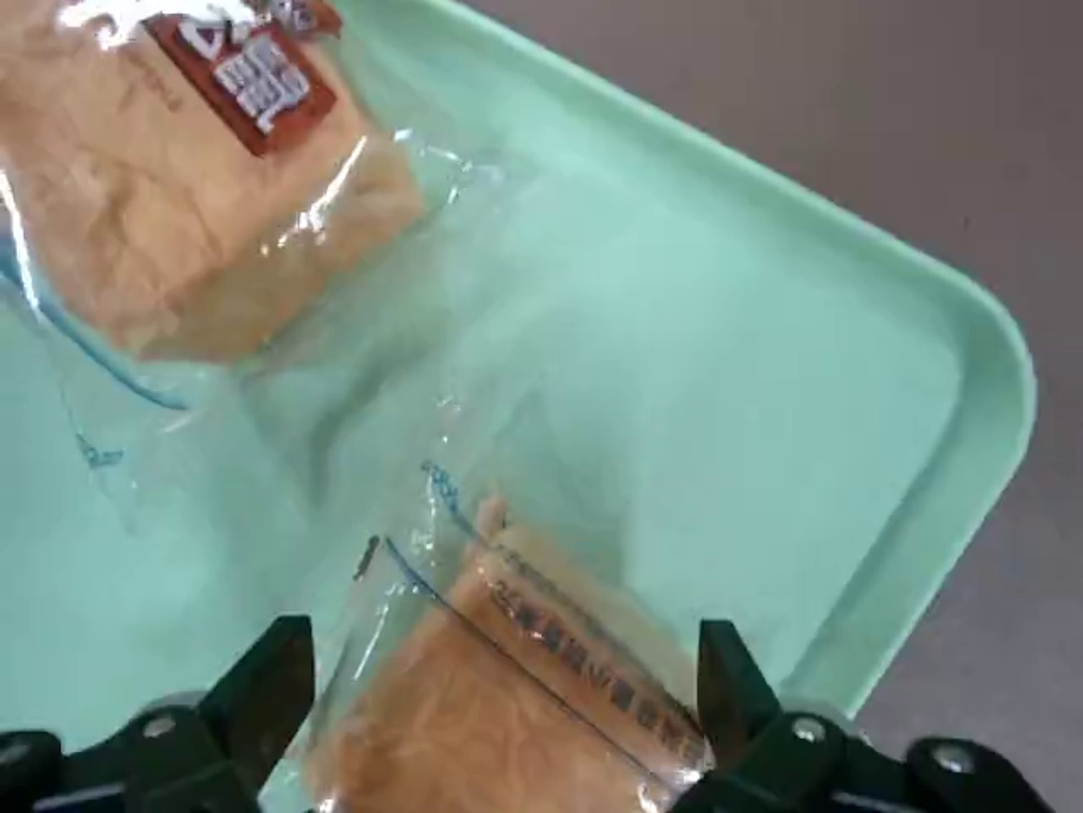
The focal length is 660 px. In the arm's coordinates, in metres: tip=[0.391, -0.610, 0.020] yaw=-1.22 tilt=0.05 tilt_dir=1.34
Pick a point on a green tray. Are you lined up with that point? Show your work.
Green tray: pixel (791, 398)
Spot straight below the gripper: (509, 628)
Offset right in the image ≈ 0.069 m
Offset up in the image ≈ 0.054 m
Image right, in the arm's axes = (cos(yaw), sin(yaw)) = (cos(-1.22), sin(-1.22)) = (0.344, -0.939)
Image up, in the arm's axes = (-sin(yaw), cos(yaw)) = (0.939, 0.344)
Move = offset right × image right + offset up × image up = 0.069 × (0.344, -0.939) + 0.054 × (0.939, 0.344) = (0.074, -0.046) m
Goal = tip + move = (0.391, -0.610) + (0.074, -0.046) = (0.465, -0.656) m
Length of the move = √(0.074² + (-0.046)²) = 0.087 m
Lined up (within 0.02 m)? 0.087 ≥ 0.02, so no
